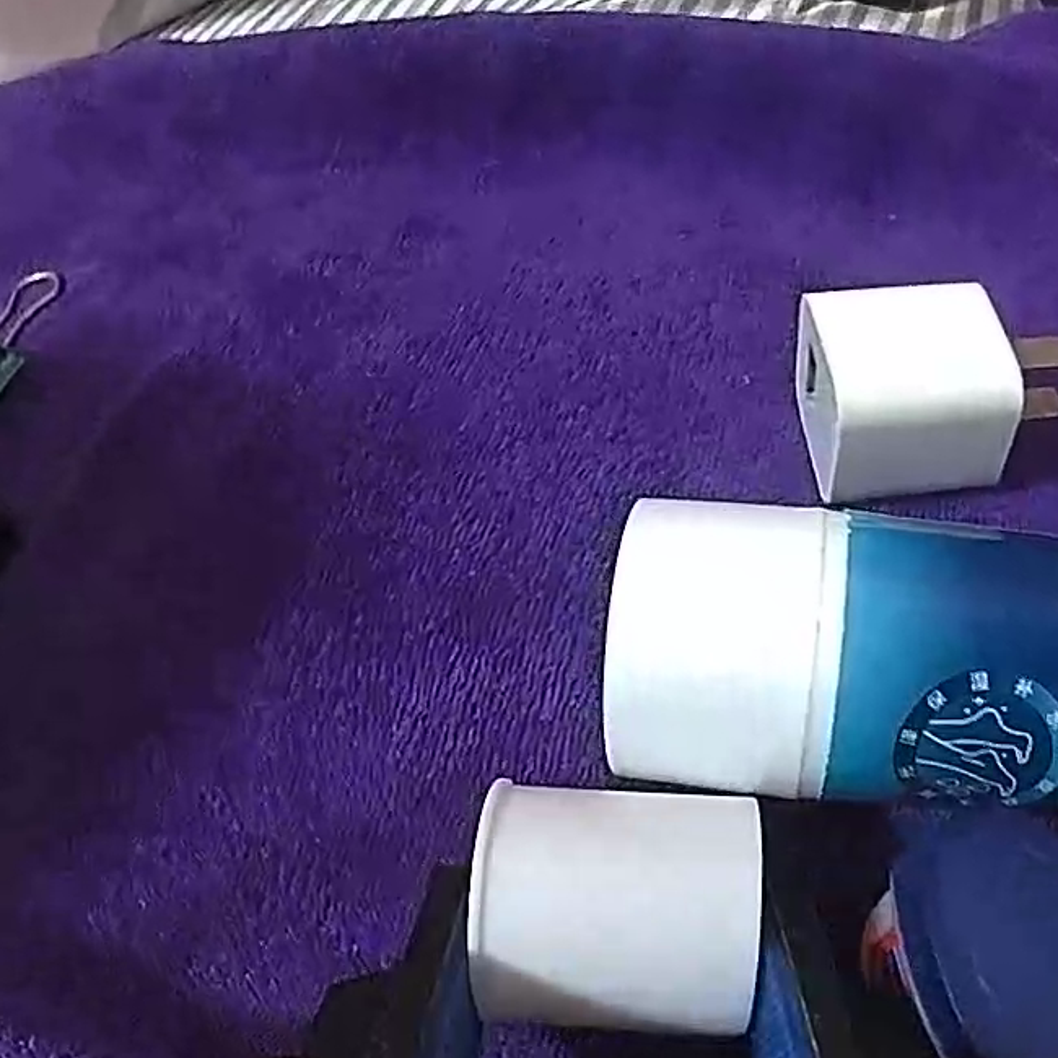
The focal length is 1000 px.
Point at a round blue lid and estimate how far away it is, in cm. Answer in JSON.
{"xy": [1019, 972], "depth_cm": 8.6}
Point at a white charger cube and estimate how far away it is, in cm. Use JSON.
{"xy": [907, 409], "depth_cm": 13.3}
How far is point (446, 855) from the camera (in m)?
0.136
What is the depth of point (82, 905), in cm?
13.7
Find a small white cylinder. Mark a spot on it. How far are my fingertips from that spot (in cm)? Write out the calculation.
Where the fingertips would meet: at (628, 920), depth: about 12.9 cm
Small white cylinder: at (614, 935), depth: about 10.4 cm
Forward = object depth - fingertip depth = 10.4 - 12.9 = -2.5 cm
Right of the fingertips: about -0.2 cm
Down from the fingertips: about -0.5 cm
Distance = sqrt(forward^2 + right^2 + down^2) = sqrt((-2.5)^2 + (-0.2)^2 + (-0.5)^2) = 2.6 cm
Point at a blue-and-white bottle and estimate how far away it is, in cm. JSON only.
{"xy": [922, 686], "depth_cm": 10.5}
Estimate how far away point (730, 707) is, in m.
0.111
